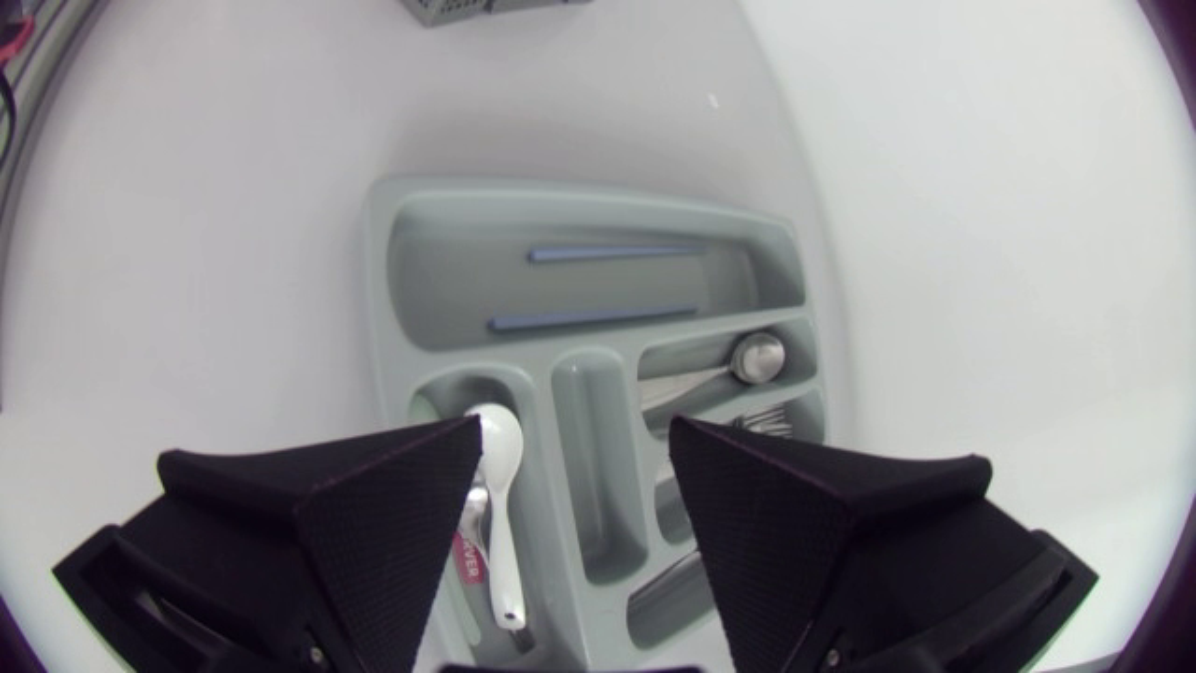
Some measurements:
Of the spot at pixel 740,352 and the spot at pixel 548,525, the spot at pixel 740,352 is lower.
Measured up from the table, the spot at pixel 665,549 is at 5 centimetres.
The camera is 21 centimetres above the table.
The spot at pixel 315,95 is 0 centimetres above the table.
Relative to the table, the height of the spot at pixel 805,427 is 4 centimetres.
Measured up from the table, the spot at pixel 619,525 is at 3 centimetres.
